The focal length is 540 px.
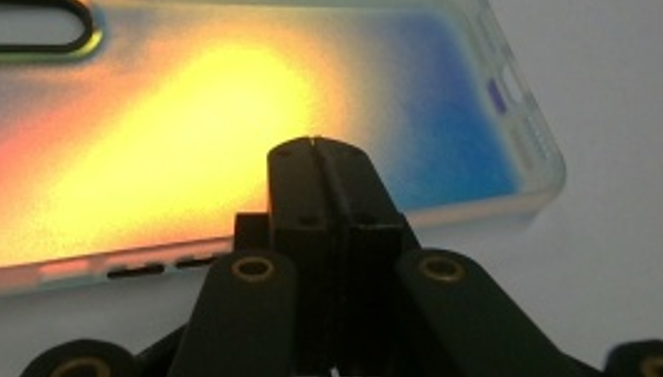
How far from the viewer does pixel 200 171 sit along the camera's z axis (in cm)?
11.9

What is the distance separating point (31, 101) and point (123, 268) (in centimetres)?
4.3

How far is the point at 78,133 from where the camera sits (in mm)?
111

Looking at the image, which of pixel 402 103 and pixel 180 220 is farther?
pixel 402 103

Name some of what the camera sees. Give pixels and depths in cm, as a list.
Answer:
- phone case (228,113): 12.8 cm

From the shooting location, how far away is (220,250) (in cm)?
11.4

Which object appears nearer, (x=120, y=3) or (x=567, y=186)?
(x=120, y=3)

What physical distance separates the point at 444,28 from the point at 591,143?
0.055 meters

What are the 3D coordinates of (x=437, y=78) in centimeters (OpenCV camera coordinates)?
(2.9, -3.1, 15.9)

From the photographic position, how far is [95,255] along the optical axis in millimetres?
103

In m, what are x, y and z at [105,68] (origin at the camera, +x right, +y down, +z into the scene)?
(-0.053, -0.028, 0.120)

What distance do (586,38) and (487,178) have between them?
7.6 centimetres

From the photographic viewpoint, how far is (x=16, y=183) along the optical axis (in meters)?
0.102

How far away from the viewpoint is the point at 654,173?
0.581ft

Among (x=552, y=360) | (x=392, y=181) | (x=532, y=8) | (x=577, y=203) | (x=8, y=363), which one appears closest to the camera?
(x=552, y=360)

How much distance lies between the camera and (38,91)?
0.366 ft

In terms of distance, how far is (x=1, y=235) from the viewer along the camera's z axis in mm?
98
